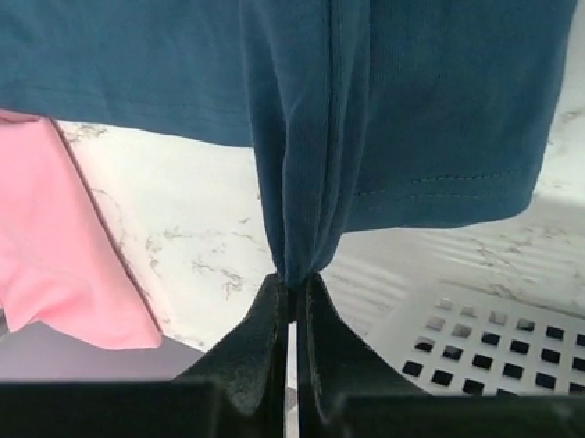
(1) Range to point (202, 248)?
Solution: It's 13.1 in away.
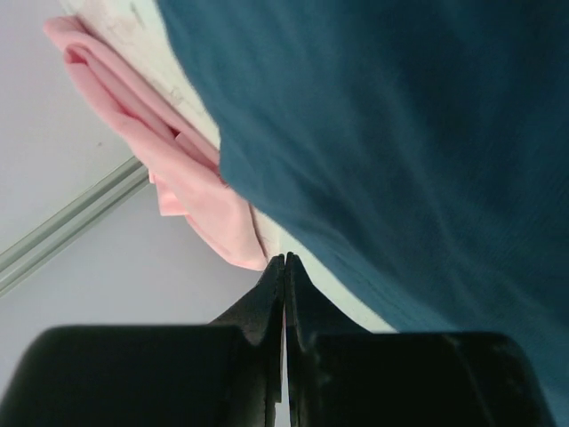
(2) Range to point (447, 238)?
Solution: It's 3.1 in away.
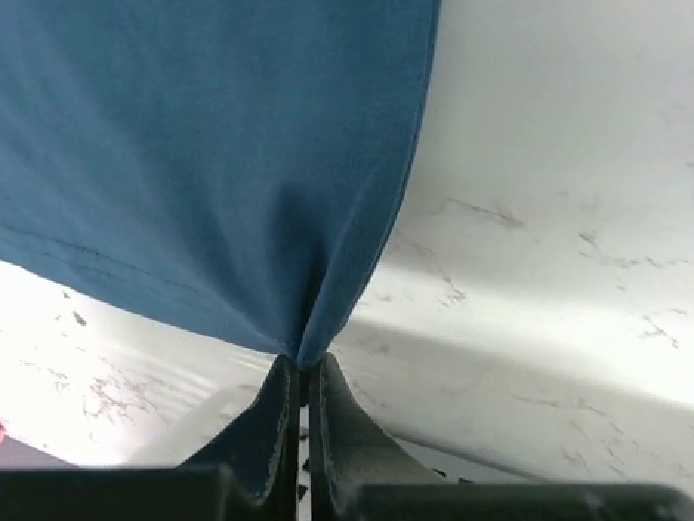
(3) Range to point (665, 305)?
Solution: It's 6.1 in away.
